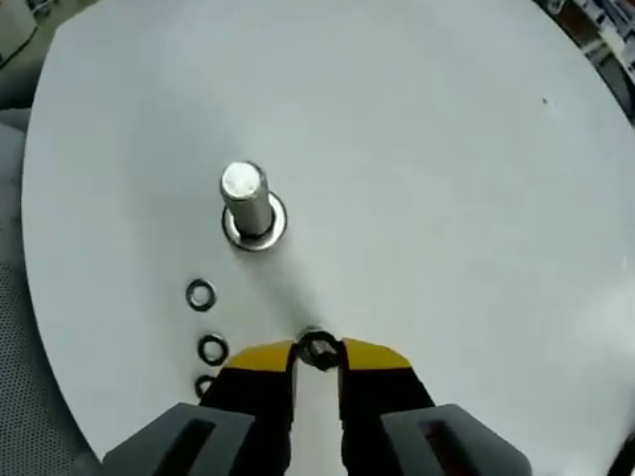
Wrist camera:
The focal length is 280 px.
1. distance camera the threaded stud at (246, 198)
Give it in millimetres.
104 mm
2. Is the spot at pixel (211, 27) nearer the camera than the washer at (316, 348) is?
No
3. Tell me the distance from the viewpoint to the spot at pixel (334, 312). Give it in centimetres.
16.1 cm
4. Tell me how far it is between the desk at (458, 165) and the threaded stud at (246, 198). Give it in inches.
6.9 in
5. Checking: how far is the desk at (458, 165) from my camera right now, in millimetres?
199 mm
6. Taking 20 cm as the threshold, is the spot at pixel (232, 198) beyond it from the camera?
No
